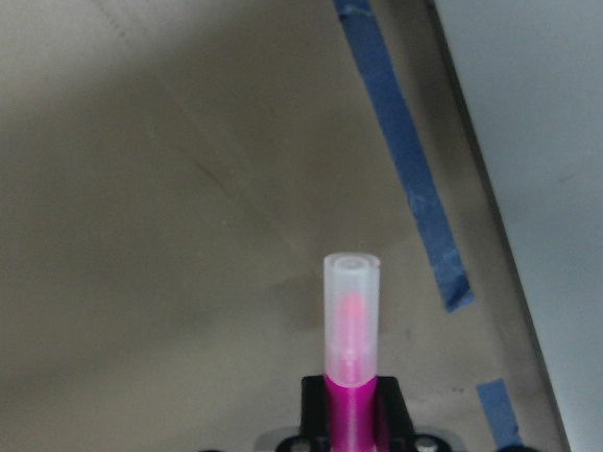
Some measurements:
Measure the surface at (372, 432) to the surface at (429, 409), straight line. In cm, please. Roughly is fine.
about 6cm
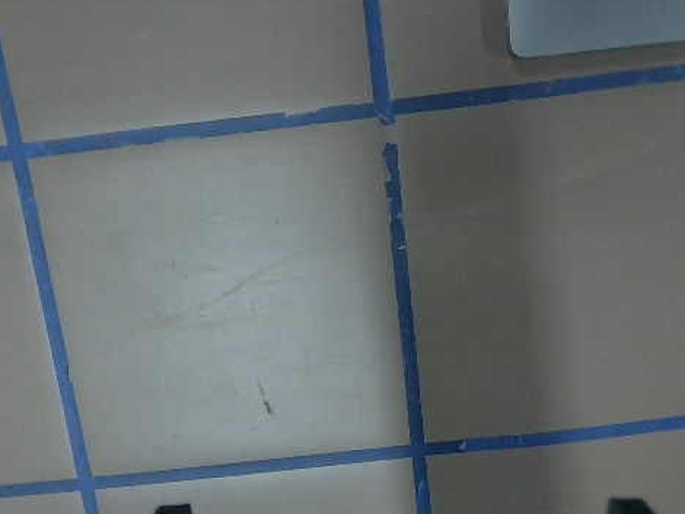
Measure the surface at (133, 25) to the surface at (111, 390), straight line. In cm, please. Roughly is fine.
about 25cm
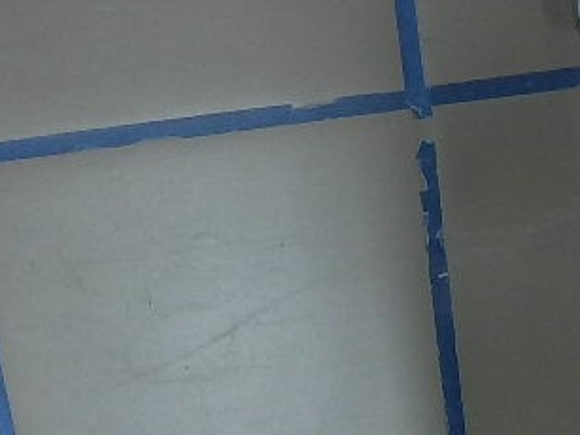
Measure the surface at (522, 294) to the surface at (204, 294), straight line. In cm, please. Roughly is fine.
about 17cm
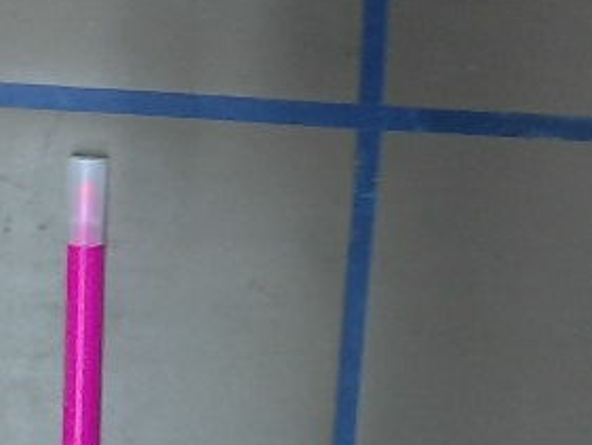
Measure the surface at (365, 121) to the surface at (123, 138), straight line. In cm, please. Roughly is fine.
about 10cm
